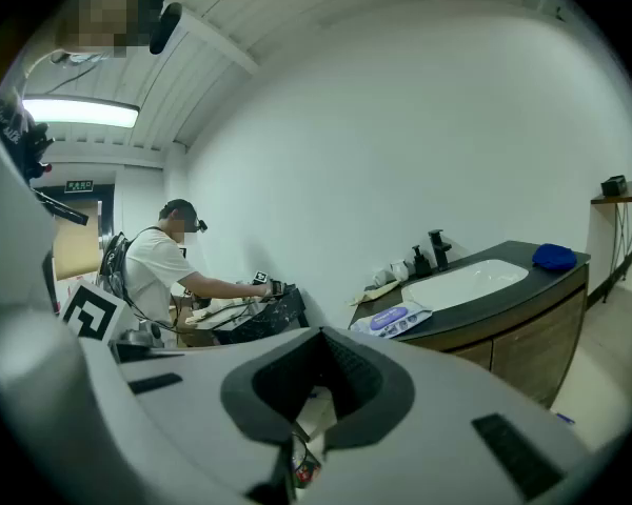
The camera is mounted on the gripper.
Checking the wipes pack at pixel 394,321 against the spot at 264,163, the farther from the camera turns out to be the spot at 264,163.
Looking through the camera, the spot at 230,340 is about 55.1 cm away.
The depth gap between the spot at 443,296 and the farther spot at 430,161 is 15.3 cm.
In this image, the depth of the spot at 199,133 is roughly 132.7 cm.
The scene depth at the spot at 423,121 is 55.9 cm.
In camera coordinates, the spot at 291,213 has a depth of 94.5 cm.
